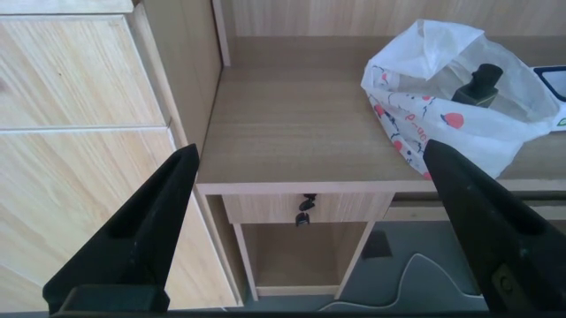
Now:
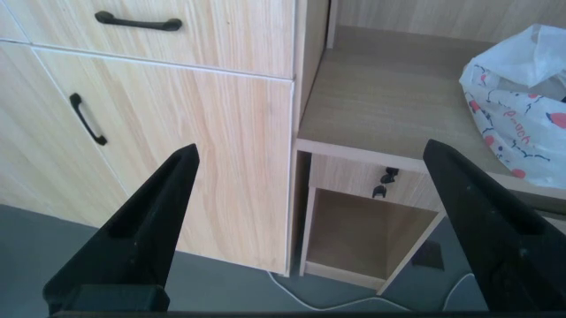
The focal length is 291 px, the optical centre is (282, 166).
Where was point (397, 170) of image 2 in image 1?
[314, 195]
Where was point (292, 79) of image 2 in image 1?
[166, 125]
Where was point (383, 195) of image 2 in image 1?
[307, 221]
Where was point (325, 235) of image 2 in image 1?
[272, 253]
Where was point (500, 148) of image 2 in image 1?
[408, 153]
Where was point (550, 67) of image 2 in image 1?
[440, 59]
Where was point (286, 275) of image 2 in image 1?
[240, 305]
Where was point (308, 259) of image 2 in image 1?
[257, 284]
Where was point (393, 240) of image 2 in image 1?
[337, 245]
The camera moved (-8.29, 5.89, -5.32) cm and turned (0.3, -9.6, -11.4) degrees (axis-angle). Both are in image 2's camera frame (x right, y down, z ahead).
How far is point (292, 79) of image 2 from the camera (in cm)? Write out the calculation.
In image 1: (166, 125)
Lens distortion: small
Without the rotation = (166, 125) rotated by (-0.3, 9.6, 11.4) degrees = (229, 112)
Disparity in x = 229 - 292 = -63 px
Pixels from centre = 229 - 282 = -53 px
Depth = (focal length × move right - pixels from centre × move ahead) / disparity = (291 × (-8.29) - (-53) × (-5.32)) / (-63) = (-2412.39 - 281.96) / (-63) = -2694.35 / (-63) = 42.8 cm
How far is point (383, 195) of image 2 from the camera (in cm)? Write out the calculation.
In image 1: (307, 221)
Lens distortion: small
Without the rotation = (307, 221) rotated by (-0.3, 9.6, 11.4) degrees = (345, 233)
Disparity in x = 345 - 383 = -38 px
Pixels from centre = 345 - 282 = 63 px
Depth = (focal length × move right - pixels from centre × move ahead) / disparity = (291 × (-8.29) - 63 × (-5.32)) / (-38) = (-2412.39 - (-335.16)) / (-38) = -2077.23 / (-38) = 54.7 cm
